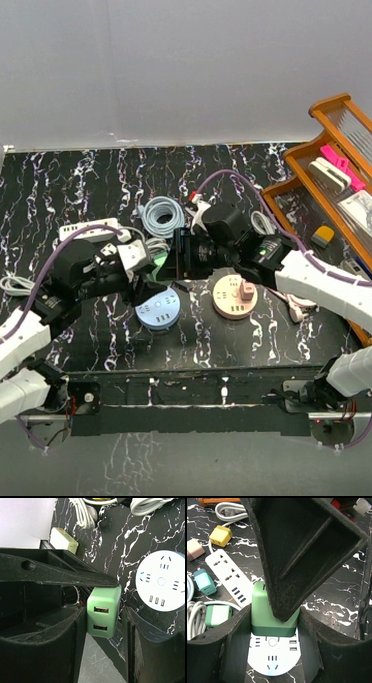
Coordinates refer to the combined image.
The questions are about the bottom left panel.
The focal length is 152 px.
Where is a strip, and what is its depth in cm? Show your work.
Pixel: (166, 580)
Edge pixels: (167, 550), (167, 611)
Span in pixels = 611 − 550 = 61 px
True span ≈ 10.5 cm
Distance from the camera = focal length × true span / span in pixels = 152 × 10.5 / 61 = 26.2 cm
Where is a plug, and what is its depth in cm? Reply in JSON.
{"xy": [102, 612], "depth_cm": 12.8}
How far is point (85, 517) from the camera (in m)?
0.363
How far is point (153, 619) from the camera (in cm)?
32.2
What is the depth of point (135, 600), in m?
0.346
